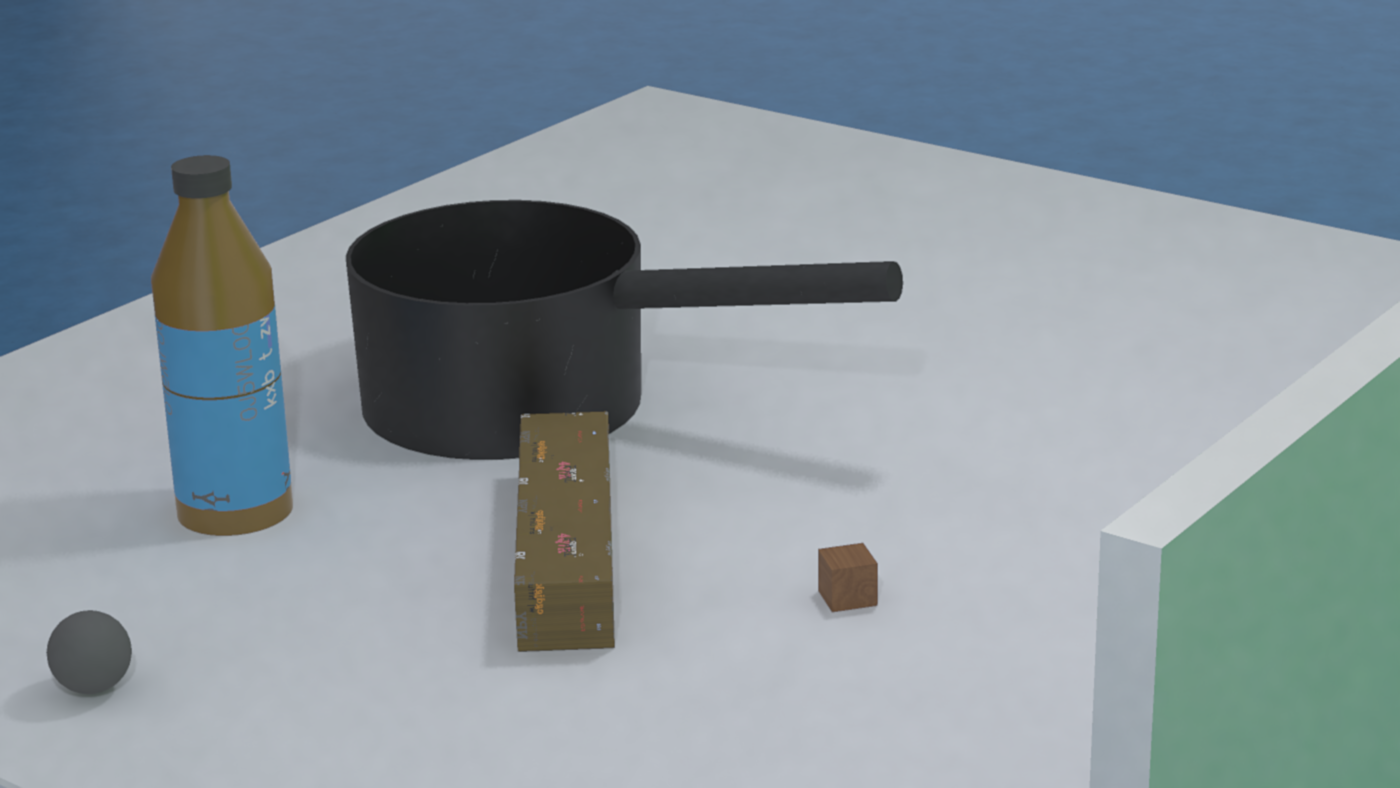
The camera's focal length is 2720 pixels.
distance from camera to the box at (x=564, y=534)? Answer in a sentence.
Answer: The camera's distance to the box at (x=564, y=534) comes out to 1.4 m.
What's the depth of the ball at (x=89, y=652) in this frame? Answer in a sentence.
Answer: The estimated depth of the ball at (x=89, y=652) from the camera is 1.3 m.
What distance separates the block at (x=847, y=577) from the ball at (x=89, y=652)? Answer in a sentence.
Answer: The ball at (x=89, y=652) lies at a distance from the block at (x=847, y=577) of about 0.4 m.
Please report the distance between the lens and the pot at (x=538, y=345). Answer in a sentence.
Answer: The range from the camera to the pot at (x=538, y=345) is 1.5 m.
